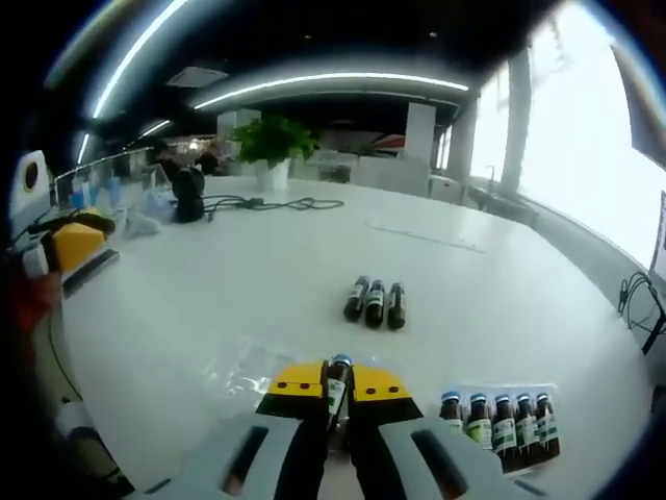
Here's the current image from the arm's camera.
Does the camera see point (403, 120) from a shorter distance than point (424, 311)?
no
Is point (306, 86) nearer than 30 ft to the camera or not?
yes
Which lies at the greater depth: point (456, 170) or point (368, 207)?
point (456, 170)
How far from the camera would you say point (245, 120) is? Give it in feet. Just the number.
14.6
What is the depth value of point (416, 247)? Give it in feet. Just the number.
1.4
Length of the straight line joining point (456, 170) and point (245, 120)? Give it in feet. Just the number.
17.4
